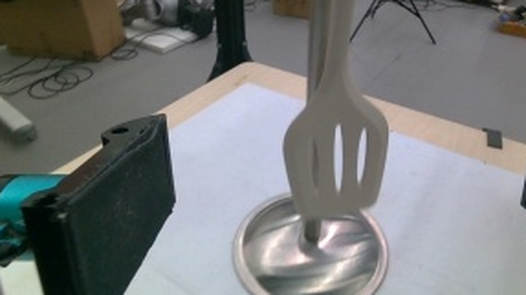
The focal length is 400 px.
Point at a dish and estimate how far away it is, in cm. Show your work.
Pixel: (310, 261)
Edges: (233, 244), (383, 276)
Size in the image = sqrt((383 - 233)^2 + (276 - 244)^2) = 153 px
Actual size: about 14.3 cm
Depth = focal length * actual size / size in the image = 400 * 14.3 / 153 = 37.4 cm
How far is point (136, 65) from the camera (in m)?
2.098
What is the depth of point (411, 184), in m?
0.470
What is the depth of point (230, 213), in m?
0.420
